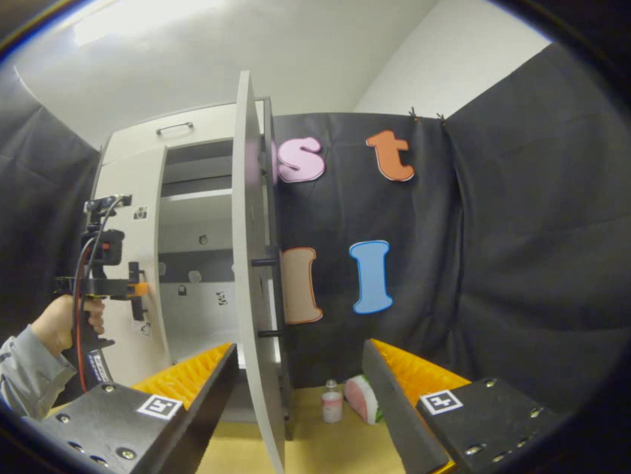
distance camera the handle seen at (175, 128)
Measure in cm. Number only. 45.2
distance camera the small bottle seen at (330, 404)
Measure in cm. Number only. 37.1
distance camera the surface at (313, 117)
Measure in cm. Number only. 65.4
distance camera the surface at (216, 363)
Measure in cm. Number only. 10.7
distance camera the surface at (199, 227)
Measure in cm. Number only. 53.2
distance camera the surface at (320, 277)
Measure in cm. Number only. 55.5
